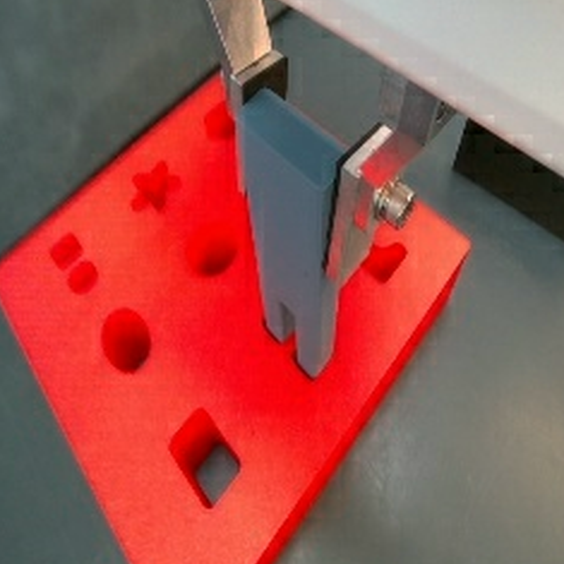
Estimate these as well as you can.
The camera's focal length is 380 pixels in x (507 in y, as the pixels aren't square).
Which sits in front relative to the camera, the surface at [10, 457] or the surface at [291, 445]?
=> The surface at [291, 445].
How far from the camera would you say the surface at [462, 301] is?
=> 10.7 inches.
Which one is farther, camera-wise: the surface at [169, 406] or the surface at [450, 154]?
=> The surface at [450, 154].
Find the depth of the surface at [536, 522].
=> 8.4 inches.
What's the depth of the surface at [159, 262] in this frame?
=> 9.6 inches.
